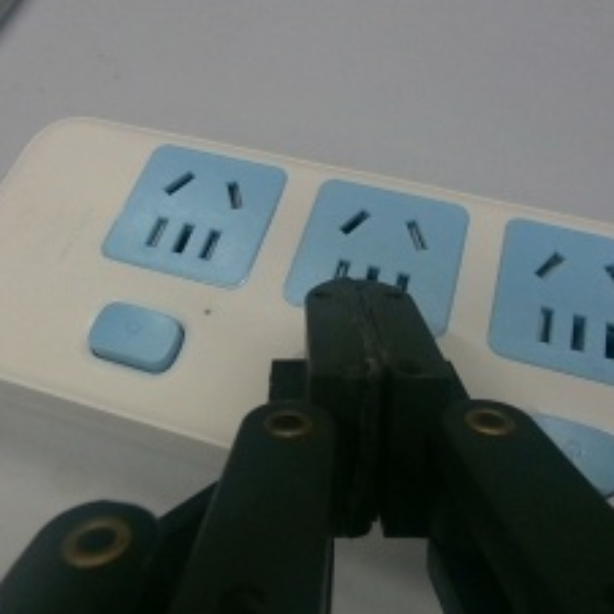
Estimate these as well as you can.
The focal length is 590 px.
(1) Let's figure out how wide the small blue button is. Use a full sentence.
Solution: The small blue button is approximately 13 millimetres in width.
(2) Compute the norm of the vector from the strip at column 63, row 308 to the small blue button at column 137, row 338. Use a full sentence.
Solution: The straight-line distance between the strip and the small blue button is 19 millimetres.
